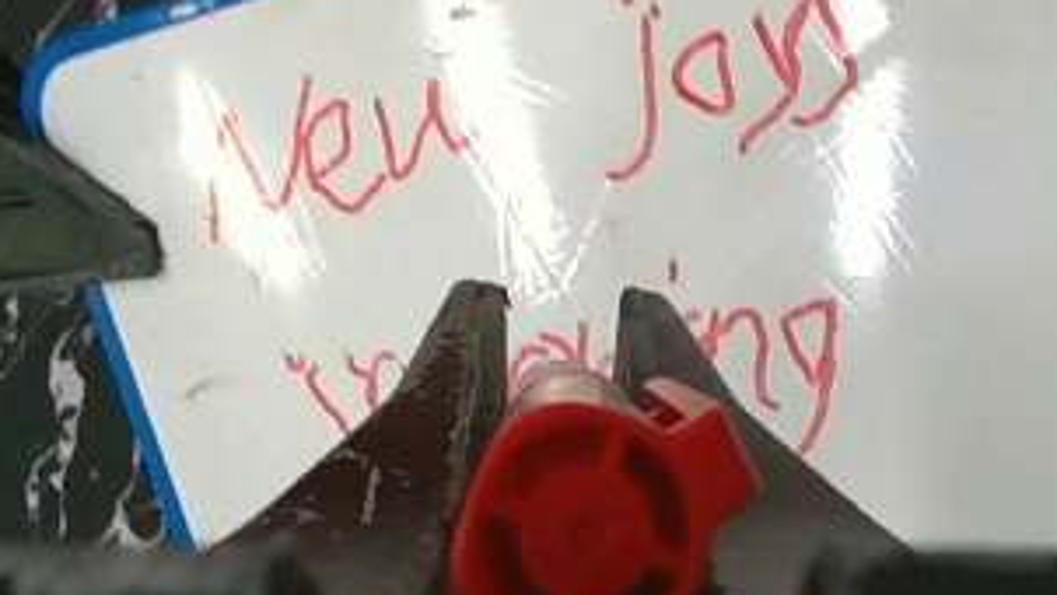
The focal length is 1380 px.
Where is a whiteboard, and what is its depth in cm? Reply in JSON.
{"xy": [946, 68], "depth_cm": 27.0}
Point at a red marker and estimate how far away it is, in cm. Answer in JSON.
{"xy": [596, 505], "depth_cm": 7.8}
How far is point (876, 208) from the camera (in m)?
0.281
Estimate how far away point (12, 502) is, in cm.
50.4
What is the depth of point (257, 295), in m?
0.345
